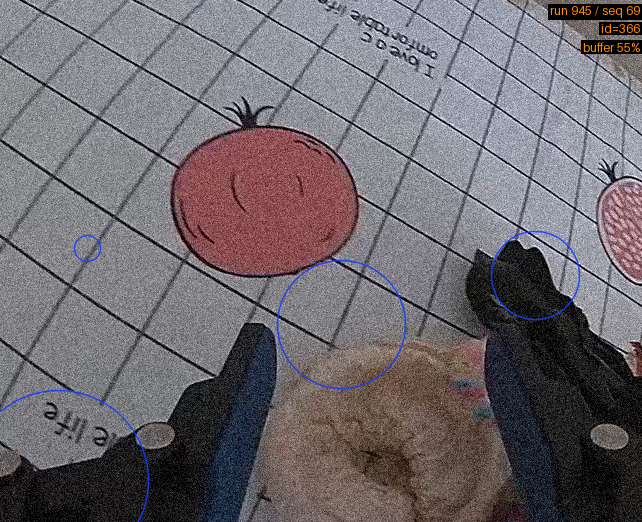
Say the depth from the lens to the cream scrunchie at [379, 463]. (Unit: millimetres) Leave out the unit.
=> 161
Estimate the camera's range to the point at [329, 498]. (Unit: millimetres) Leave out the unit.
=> 138
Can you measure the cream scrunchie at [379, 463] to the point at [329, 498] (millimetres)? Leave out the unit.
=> 28
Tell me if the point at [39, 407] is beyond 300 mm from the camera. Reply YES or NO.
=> NO.
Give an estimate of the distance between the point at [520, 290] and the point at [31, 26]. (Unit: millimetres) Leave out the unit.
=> 231
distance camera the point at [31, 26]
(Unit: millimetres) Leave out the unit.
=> 188
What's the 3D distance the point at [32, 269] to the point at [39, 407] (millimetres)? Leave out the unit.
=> 47
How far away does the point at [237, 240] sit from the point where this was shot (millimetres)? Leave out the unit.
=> 188
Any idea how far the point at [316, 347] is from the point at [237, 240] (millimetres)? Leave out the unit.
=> 47
